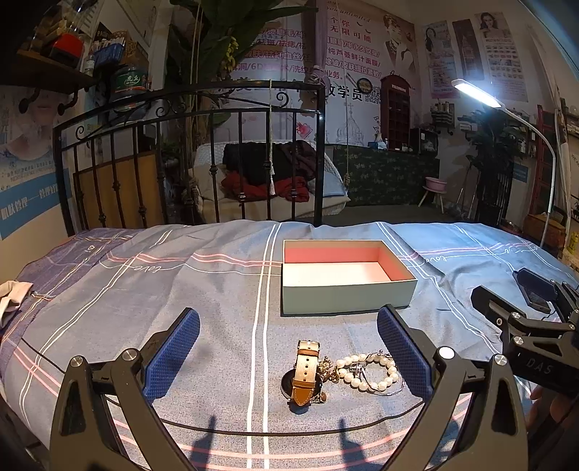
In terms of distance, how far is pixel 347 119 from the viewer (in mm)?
2545

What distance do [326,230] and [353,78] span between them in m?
2.91

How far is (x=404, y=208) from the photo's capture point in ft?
8.50

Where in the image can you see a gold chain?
(327, 369)

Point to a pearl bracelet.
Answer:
(368,371)

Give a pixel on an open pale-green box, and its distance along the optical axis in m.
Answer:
(347,298), 0.289 m

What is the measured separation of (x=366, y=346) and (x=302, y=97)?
280.7 cm

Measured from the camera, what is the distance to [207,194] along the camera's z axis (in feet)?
4.74

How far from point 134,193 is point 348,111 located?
8.998 ft

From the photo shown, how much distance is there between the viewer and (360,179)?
2.47 m

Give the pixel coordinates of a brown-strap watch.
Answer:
(306, 371)

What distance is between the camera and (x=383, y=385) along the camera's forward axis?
174mm

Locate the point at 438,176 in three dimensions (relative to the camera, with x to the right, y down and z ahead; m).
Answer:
(2.309, -1.033, 2.750)

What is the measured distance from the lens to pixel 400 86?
2.38 metres

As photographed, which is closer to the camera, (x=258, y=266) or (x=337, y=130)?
(x=258, y=266)

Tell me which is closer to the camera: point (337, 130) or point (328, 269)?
point (328, 269)

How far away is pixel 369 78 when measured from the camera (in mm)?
2344

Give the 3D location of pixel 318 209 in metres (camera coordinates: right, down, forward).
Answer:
(0.138, -0.160, 1.021)

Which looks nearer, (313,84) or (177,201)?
(313,84)

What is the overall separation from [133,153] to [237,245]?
678mm

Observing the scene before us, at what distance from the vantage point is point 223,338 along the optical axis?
9.47 inches
